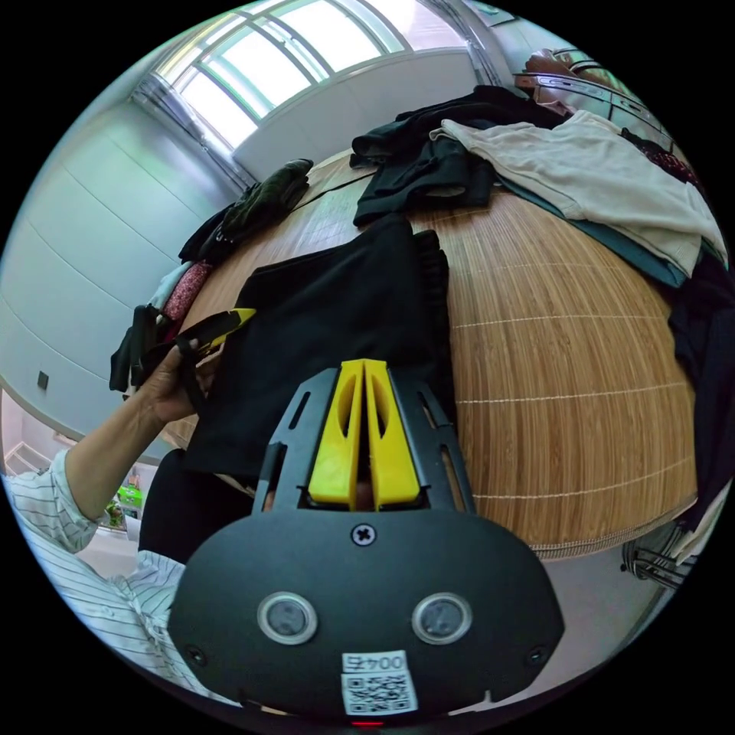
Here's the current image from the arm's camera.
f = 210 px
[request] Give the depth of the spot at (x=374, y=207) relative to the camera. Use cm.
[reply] 29.2cm
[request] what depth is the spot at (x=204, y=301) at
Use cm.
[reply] 59.1cm
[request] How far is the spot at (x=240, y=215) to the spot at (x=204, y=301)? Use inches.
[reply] 12.6in
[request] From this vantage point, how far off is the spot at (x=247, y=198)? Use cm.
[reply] 56.3cm
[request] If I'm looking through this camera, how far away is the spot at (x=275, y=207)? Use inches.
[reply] 19.8in
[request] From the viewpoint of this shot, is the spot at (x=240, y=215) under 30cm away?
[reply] no
